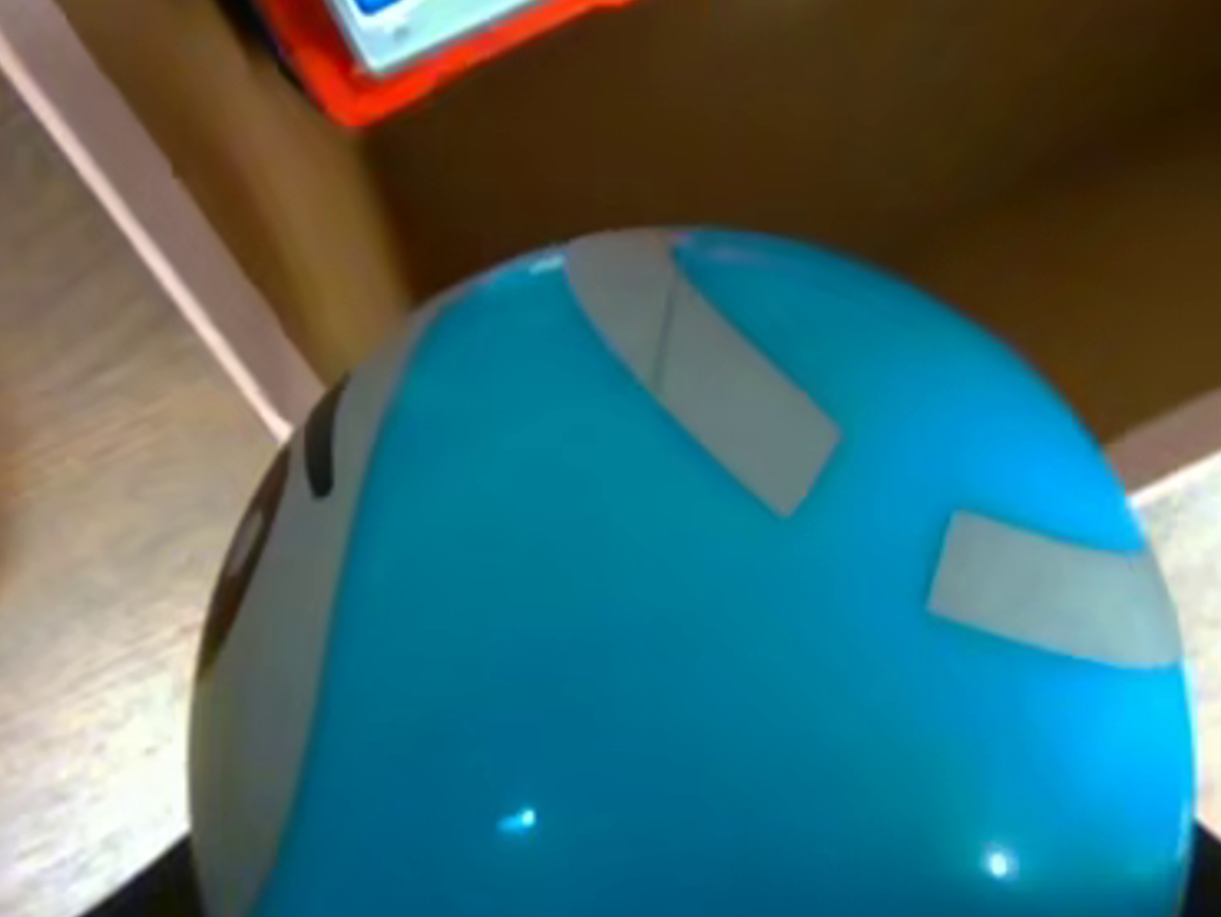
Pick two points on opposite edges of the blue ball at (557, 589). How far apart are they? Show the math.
Physical size ~ 5.8 cm
Edge pixels: (220, 589), (1163, 589)
Size in the image = 1163 - 220 = 943 px
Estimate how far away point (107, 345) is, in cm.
21.1
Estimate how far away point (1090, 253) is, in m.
0.188
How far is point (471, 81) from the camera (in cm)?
20.0
